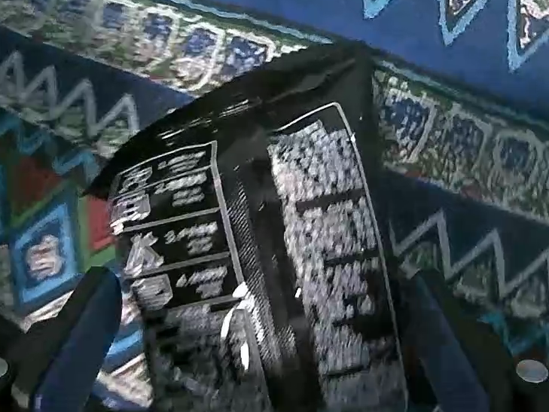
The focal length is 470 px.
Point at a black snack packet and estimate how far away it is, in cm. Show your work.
Position in the image: (256, 260)
Edge pixels: (119, 256), (380, 228)
Apparent size = sqrt((380 - 119)^2 + (256 - 228)^2) = 262 px
Physical size: about 6.5 cm
Distance from the camera = focal length * physical size / apparent size = 470 * 6.5 / 262 = 11.7 cm
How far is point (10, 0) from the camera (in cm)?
16.3
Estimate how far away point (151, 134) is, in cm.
12.2
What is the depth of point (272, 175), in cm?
11.2
